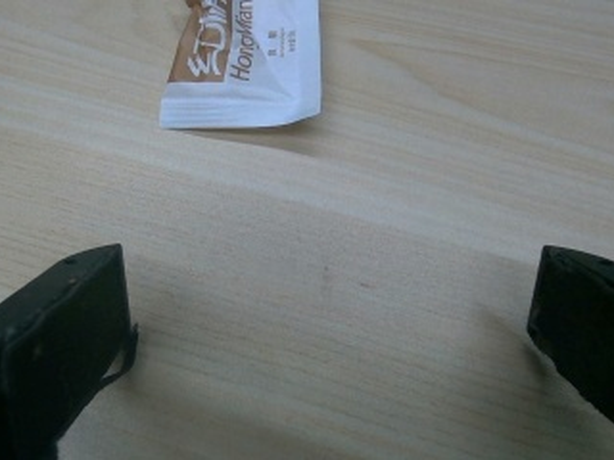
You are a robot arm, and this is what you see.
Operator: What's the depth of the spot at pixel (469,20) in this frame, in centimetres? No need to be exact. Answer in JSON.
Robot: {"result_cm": 16}
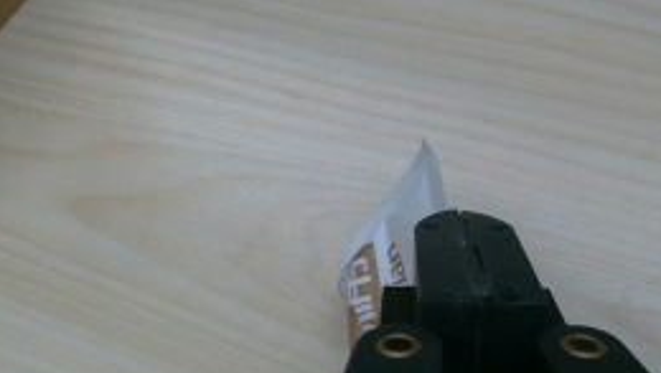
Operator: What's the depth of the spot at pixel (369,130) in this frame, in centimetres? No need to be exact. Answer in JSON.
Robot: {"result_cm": 18}
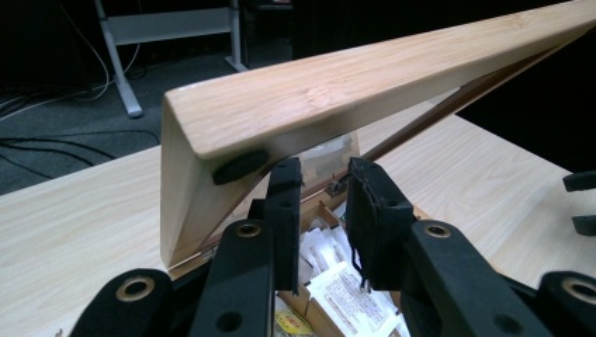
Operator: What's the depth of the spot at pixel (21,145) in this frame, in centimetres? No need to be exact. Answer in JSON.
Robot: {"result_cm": 140}
